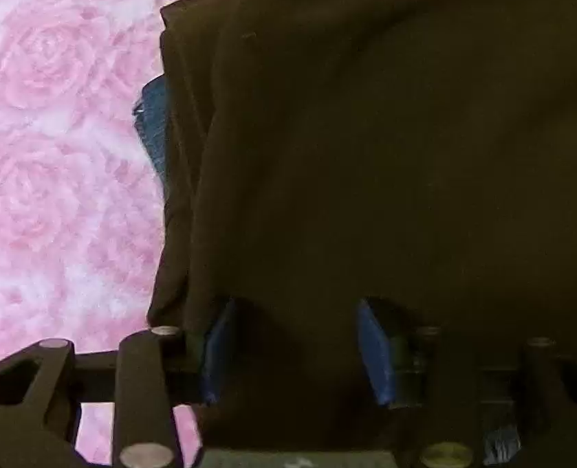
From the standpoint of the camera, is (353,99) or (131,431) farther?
(353,99)

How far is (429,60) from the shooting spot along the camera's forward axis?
0.581 feet

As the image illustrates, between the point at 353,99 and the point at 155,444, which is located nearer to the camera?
the point at 155,444

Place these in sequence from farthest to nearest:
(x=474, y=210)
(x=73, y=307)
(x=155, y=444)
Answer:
(x=73, y=307) → (x=474, y=210) → (x=155, y=444)

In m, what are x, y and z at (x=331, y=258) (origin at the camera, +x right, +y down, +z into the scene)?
(0.014, 0.008, 0.165)

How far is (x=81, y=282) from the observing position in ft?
1.14

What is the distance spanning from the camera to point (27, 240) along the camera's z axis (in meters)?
0.36

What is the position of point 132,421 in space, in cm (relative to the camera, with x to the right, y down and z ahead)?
(-2.5, 3.0, 7.5)

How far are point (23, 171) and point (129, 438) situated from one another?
0.36 metres

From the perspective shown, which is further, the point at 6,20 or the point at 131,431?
the point at 6,20

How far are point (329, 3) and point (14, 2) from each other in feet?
1.27

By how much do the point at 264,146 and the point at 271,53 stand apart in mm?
33

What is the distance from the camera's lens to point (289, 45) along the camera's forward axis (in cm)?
17.3

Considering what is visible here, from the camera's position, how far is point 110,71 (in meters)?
0.37

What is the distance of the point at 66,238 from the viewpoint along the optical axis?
36.0 cm

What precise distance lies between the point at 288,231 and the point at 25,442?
11.5 cm

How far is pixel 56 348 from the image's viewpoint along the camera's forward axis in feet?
0.31

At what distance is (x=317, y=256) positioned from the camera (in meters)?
0.17

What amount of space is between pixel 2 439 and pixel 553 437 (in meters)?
0.08

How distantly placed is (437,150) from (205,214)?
81mm

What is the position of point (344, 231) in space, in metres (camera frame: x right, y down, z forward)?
(0.018, -0.001, 0.167)

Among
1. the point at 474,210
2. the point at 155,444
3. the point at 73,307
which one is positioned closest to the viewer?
the point at 155,444

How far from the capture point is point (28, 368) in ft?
0.30
